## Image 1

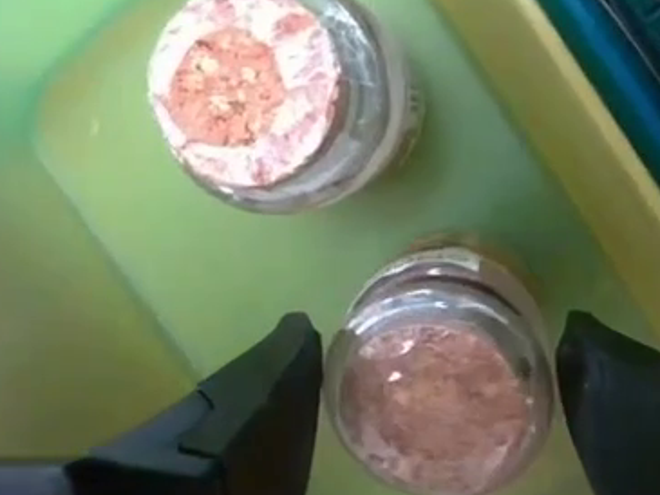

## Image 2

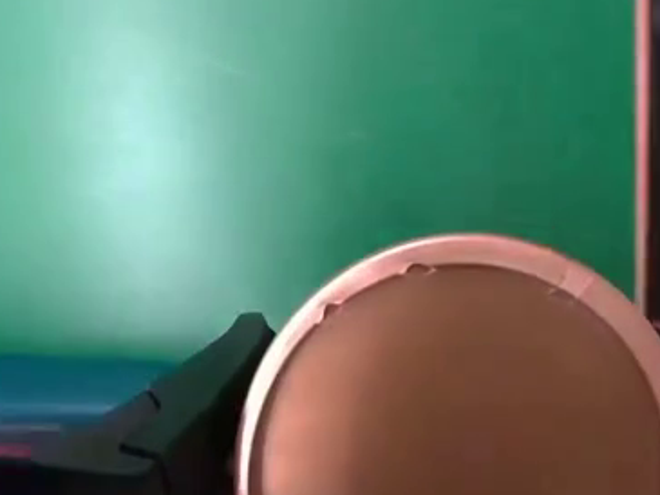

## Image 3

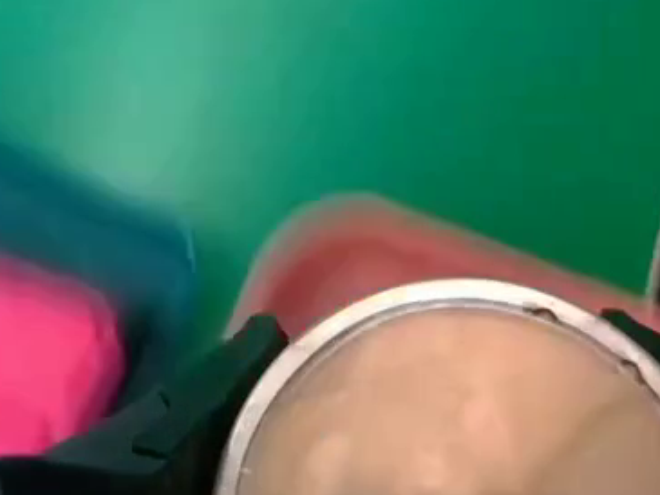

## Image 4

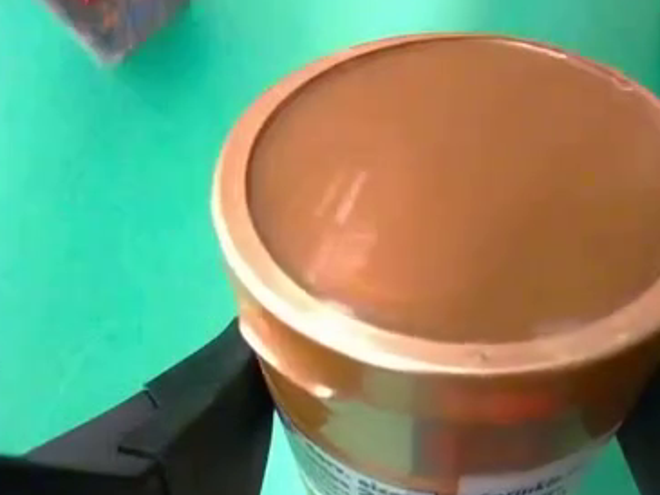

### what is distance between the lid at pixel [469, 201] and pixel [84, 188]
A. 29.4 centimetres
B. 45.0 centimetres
A

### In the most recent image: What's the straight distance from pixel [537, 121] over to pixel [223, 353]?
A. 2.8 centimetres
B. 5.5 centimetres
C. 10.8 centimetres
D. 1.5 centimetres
B

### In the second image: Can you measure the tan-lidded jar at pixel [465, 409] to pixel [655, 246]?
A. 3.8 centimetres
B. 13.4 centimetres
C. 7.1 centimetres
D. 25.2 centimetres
D

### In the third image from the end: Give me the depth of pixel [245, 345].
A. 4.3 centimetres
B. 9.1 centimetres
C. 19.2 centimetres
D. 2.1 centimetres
B

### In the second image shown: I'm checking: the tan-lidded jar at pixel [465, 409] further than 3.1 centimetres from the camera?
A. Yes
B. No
A

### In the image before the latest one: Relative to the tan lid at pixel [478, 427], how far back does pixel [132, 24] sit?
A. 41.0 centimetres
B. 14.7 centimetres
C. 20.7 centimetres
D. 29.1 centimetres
C

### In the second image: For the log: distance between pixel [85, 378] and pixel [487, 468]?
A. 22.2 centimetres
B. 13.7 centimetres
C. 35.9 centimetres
A

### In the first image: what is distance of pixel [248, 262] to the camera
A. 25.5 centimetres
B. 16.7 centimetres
B

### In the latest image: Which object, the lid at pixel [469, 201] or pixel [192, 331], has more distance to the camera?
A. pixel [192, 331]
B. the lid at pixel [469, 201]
A

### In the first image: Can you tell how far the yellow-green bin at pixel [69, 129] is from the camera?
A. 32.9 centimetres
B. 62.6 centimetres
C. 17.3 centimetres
C

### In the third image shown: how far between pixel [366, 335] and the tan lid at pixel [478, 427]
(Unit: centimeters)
1.9 centimetres

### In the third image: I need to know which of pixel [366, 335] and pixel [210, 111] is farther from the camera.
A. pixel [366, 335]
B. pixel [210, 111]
B

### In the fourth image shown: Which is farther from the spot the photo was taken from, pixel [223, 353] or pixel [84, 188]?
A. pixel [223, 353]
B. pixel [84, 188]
B

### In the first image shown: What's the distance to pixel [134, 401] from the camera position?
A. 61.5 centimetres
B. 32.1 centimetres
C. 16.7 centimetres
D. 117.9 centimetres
C

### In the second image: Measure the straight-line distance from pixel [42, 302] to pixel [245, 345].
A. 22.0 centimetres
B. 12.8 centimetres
A

